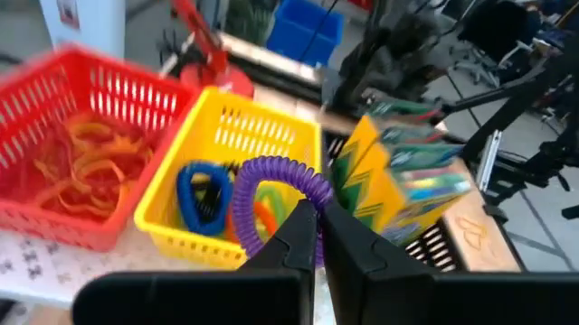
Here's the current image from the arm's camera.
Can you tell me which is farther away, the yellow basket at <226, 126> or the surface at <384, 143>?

the yellow basket at <226, 126>

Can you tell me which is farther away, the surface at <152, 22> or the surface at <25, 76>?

the surface at <152, 22>

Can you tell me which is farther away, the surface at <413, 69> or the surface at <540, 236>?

the surface at <540, 236>

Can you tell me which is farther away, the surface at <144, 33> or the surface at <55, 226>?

the surface at <144, 33>

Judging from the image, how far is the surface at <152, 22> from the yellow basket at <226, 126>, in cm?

257.3 cm

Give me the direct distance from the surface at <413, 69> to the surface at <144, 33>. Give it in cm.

232.2 cm

